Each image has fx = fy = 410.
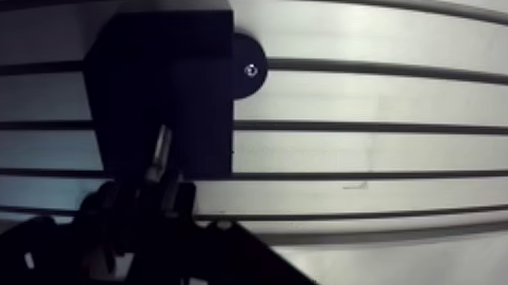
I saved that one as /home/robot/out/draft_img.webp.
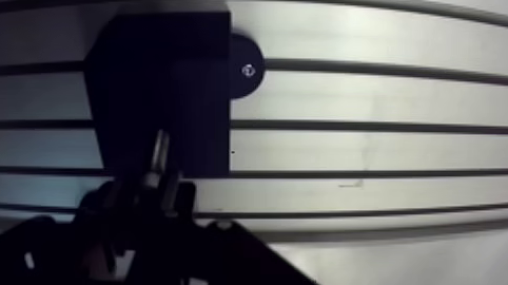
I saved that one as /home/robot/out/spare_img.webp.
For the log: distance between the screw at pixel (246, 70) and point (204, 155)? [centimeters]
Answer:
Roughly 6.9 cm in a straight line.
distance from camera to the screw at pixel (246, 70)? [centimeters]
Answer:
The screw at pixel (246, 70) sits about 25.8 cm away.
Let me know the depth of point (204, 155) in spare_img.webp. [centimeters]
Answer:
22.1 cm or so.
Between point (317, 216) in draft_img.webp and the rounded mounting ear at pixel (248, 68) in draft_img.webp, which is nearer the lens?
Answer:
The rounded mounting ear at pixel (248, 68) in draft_img.webp is closest.
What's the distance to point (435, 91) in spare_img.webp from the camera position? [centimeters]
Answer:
Depth: 28.7 cm.
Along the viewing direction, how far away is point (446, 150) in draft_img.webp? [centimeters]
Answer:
Somewhere near 31.8 cm.
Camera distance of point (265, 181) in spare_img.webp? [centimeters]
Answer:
33.5 cm.
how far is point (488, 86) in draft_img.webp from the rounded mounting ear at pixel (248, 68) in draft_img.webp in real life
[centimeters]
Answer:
19.3 cm or so.
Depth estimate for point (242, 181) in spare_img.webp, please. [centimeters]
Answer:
Point (242, 181) in spare_img.webp sits about 33.4 cm away.
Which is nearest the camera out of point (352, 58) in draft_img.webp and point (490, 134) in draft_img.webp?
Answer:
Going with point (352, 58) in draft_img.webp.
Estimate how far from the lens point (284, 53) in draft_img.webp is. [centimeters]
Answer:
Roughly 25.8 cm.
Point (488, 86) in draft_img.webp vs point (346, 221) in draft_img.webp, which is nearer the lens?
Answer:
Closer: point (488, 86) in draft_img.webp
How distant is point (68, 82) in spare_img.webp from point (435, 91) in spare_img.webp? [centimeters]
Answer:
Looks like 27.4 cm.
